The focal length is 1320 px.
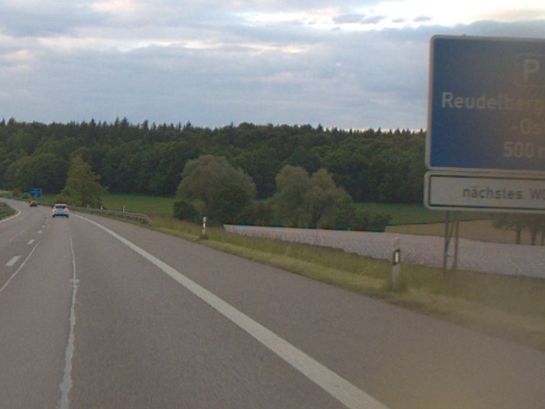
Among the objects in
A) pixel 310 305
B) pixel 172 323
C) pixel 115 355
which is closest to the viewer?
pixel 115 355

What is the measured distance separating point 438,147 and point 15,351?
14.4 meters

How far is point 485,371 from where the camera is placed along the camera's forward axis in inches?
501

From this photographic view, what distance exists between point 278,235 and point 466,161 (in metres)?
21.5

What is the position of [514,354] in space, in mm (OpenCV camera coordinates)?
(2507, 1495, 14216)

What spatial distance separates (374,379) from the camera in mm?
11893

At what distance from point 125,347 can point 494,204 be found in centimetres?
1391

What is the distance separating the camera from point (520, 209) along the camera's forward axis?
87.1 feet

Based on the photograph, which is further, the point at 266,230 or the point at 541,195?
the point at 266,230

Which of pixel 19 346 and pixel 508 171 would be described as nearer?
pixel 19 346

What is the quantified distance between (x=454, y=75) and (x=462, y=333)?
10750 mm

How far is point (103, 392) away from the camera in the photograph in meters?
10.5

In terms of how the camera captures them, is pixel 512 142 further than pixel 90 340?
Yes

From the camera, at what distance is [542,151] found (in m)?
26.6

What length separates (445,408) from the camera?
10.2 meters

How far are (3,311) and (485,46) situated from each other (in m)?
12.1

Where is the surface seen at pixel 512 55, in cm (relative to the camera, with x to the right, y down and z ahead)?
(463, -277, 2647)

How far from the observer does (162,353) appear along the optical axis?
44.4 ft

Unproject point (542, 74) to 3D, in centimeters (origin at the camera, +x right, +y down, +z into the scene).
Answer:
(523, -242, 2653)

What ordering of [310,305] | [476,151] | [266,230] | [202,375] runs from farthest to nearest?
[266,230], [476,151], [310,305], [202,375]

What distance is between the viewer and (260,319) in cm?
1768

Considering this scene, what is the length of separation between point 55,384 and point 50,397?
0.73 m

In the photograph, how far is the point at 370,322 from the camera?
58.5 ft
